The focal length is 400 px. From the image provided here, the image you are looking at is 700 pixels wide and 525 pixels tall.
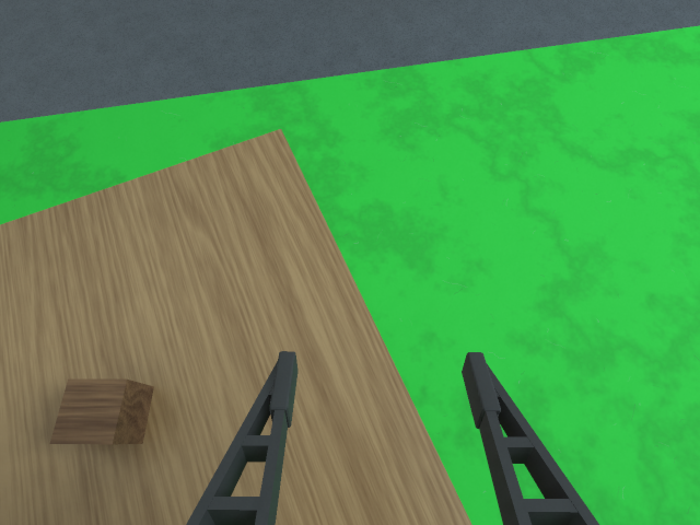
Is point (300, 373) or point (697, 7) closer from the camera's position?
point (300, 373)

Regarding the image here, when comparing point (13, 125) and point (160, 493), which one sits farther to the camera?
point (13, 125)

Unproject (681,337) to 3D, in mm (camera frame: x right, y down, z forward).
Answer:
(205, 46, 246)

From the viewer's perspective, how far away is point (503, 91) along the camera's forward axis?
0.331 metres

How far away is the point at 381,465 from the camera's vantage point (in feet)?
0.716

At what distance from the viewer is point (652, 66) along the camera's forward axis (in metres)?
0.341

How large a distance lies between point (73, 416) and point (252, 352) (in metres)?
0.093

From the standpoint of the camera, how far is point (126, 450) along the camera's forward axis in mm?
222

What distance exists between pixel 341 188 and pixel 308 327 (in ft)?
0.349

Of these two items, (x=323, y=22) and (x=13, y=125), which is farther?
(x=323, y=22)

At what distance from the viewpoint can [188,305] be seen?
0.842 feet

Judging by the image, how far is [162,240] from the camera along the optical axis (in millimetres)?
276

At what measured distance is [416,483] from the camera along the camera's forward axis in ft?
0.703

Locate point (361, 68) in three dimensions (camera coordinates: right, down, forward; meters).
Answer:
(0.036, -0.607, 1.250)

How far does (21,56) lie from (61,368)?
5.091ft

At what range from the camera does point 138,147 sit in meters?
0.311

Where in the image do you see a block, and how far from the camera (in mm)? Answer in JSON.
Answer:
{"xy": [103, 412], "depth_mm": 201}
